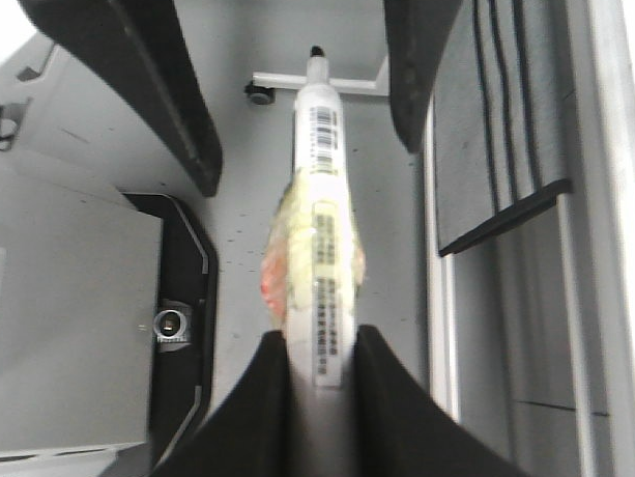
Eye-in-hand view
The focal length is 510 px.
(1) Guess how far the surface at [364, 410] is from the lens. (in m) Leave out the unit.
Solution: 0.094
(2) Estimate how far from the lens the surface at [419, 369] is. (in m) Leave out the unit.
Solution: 1.064
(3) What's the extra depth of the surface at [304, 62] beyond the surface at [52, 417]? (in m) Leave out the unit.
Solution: 0.624
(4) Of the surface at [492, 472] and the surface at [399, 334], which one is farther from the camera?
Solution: surface at [399, 334]
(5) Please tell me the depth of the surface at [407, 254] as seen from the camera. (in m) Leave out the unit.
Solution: 1.118
